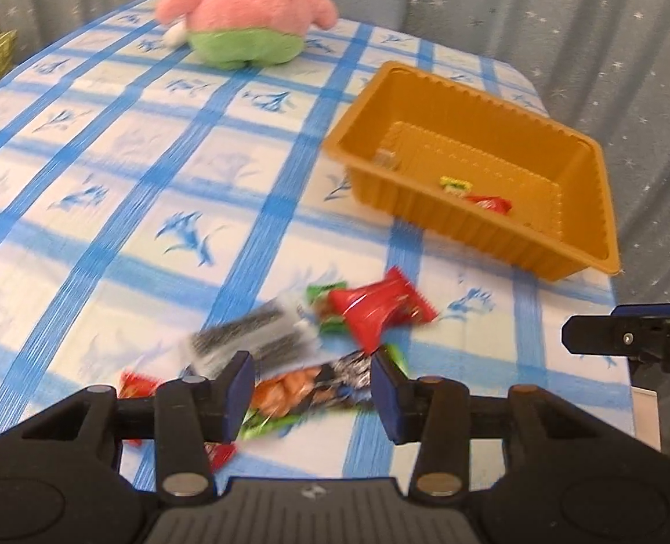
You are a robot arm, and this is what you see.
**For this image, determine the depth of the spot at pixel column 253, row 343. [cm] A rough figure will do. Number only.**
27

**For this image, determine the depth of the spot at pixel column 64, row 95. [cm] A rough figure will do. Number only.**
44

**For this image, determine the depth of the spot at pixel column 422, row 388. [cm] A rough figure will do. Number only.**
10

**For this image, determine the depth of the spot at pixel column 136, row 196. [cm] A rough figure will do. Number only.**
36

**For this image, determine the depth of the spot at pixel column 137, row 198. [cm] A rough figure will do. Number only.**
36

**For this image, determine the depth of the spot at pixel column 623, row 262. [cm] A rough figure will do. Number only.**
113

